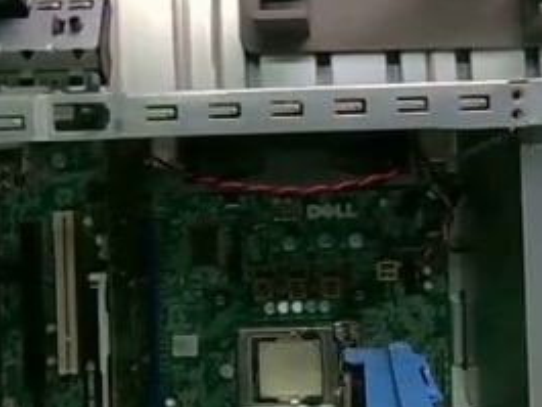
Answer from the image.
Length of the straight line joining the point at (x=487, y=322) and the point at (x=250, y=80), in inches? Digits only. 7.4
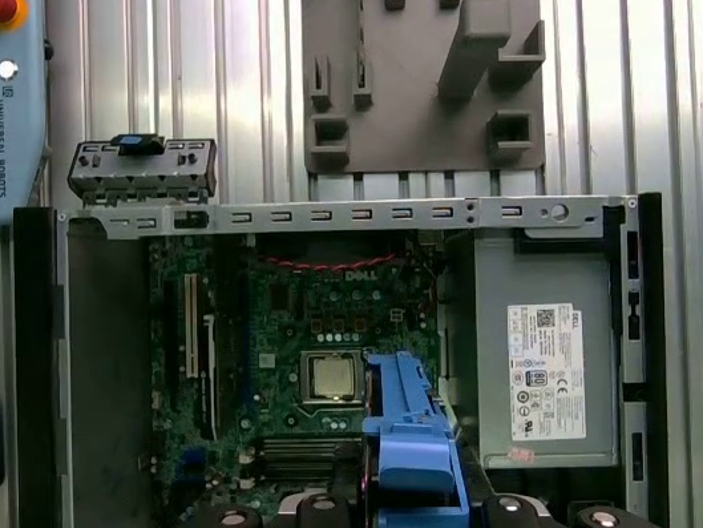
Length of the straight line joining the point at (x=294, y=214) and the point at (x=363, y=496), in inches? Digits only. 7.2
